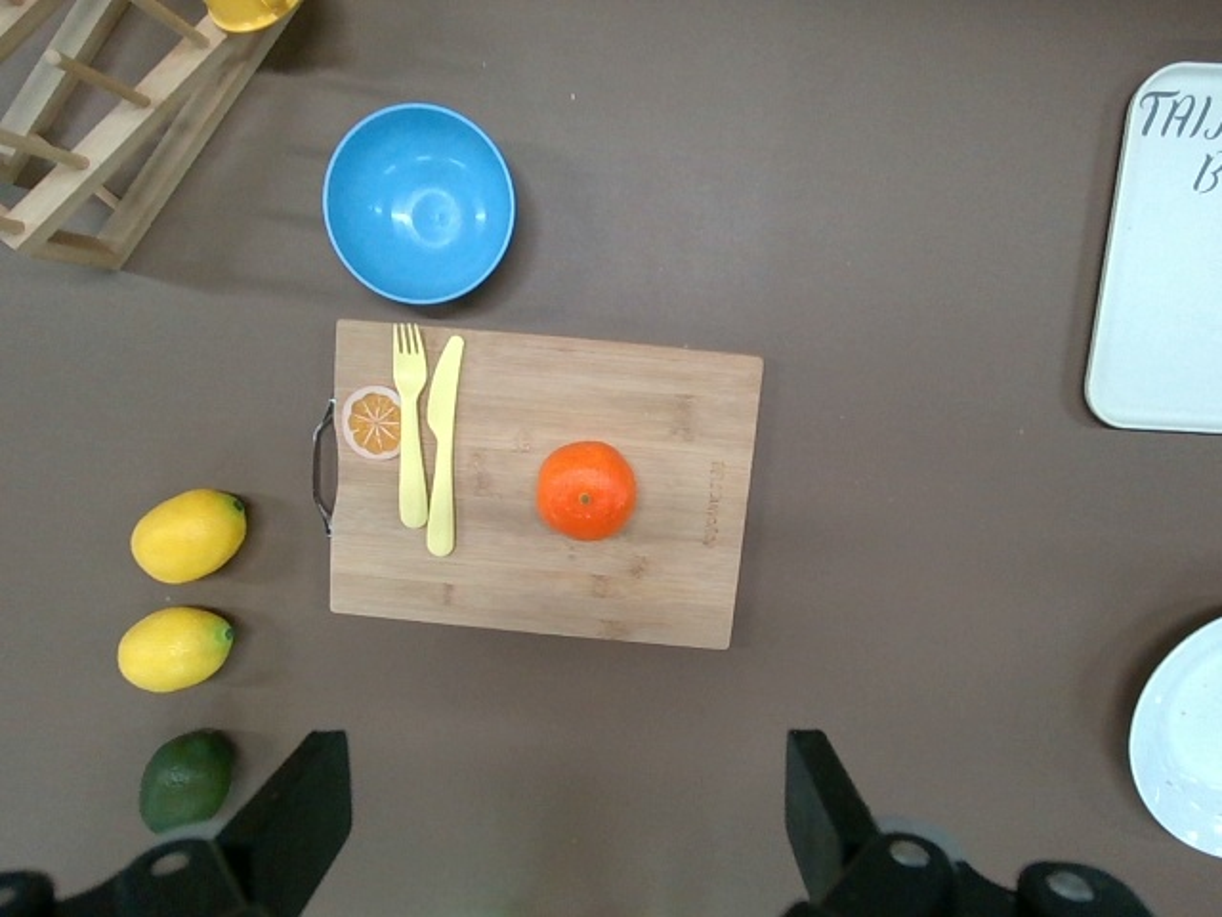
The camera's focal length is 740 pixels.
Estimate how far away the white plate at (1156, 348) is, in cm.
54.5
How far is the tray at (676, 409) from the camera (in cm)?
58.4
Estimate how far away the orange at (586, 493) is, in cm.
54.2
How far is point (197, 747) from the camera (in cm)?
60.1
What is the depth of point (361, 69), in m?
0.547
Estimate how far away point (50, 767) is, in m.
0.643
